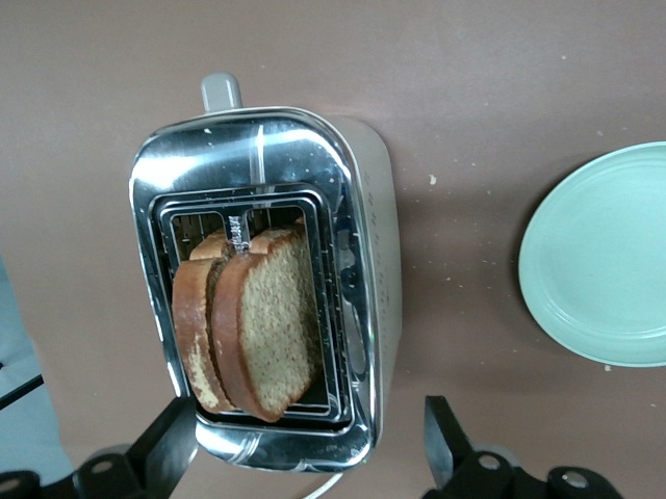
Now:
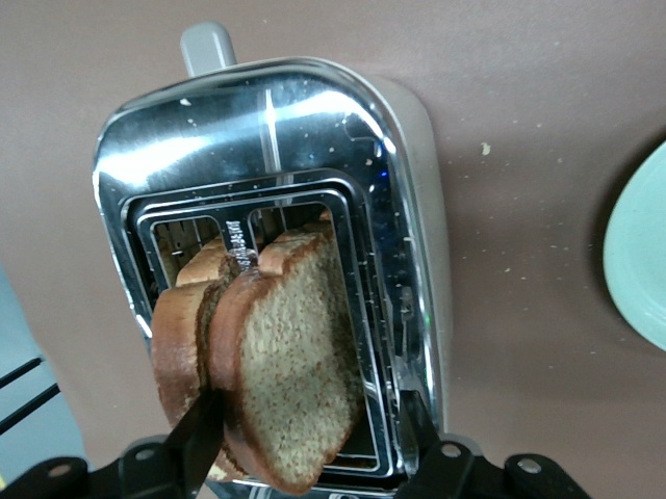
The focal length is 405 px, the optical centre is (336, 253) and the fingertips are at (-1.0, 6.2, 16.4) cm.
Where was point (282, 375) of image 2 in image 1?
[264, 327]
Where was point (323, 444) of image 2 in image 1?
[288, 388]
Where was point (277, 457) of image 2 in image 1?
[258, 387]
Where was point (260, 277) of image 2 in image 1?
[252, 254]
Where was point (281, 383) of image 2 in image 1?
[263, 332]
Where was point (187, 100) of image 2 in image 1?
[209, 129]
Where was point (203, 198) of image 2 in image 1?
[212, 198]
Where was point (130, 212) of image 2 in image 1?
[155, 206]
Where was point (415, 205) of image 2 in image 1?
[363, 211]
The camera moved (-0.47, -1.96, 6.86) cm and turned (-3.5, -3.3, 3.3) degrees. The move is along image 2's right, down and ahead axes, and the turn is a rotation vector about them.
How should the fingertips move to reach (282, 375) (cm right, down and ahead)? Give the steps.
Same point in image 1: (264, 327)
Lens distortion: small
With the camera's turn undone = (264, 327) rotated by (3.5, 3.3, -3.3) degrees = (292, 304)
Disparity in y = 304 - 375 = -71 px
Pixels from centre = 304 - 253 = 51 px
Depth = (focal length * move down - pixels from centre * move ahead) / disparity = (405 * (-1.96) - 51 * 6.86) / (-71) = (-793.8 - 349.86) / (-71) = -1143.66 / (-71) = 16.1 cm
Right of the camera = (x - centre x) * depth / focal length = (282 - 336) * 16.1 / 405 = -2.1 cm
Down from the camera = (y - centre y) * depth / focal length = (375 - 253) * 16.1 / 405 = 4.8 cm
From the fingertips = (right, down, depth) - fingertips = (-2.1, 4.8, 16.1) - (-1.0, 6.2, 16.4) = (-1.1, -1.4, -0.3) cm
Between the fingers? maybe
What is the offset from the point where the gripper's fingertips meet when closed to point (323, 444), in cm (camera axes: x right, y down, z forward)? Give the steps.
Same point in image 1: (288, 388)
Lens distortion: small
With the camera's turn undone = (288, 388) rotated by (3.5, 3.3, -3.3) degrees = (319, 362)
Disparity in y = 362 - 444 = -82 px
Pixels from centre = 362 - 253 = 109 px
Depth = (focal length * move down - pixels from centre * move ahead) / disparity = (405 * (-1.96) - 109 * 6.86) / (-82) = (-793.8 - 747.74) / (-82) = -1541.54 / (-82) = 18.8 cm
Right of the camera = (x - centre x) * depth / focal length = (323 - 336) * 18.8 / 405 = -0.6 cm
Down from the camera = (y - centre y) * depth / focal length = (444 - 253) * 18.8 / 405 = 8.9 cm
From the fingertips = (right, down, depth) - fingertips = (-0.6, 8.9, 18.8) - (-1.0, 6.2, 16.4) = (0.4, 2.7, 2.4) cm
Between the fingers? no
